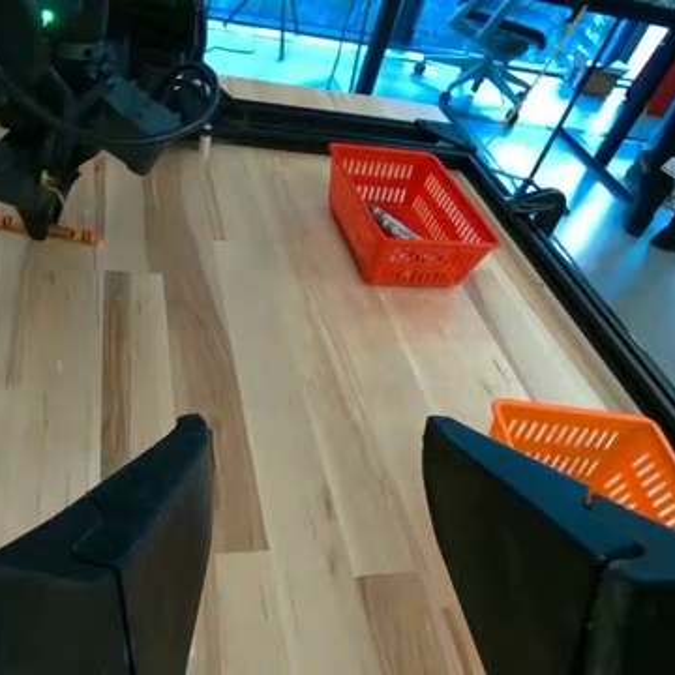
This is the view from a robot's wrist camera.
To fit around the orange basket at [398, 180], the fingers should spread 12.7 cm.
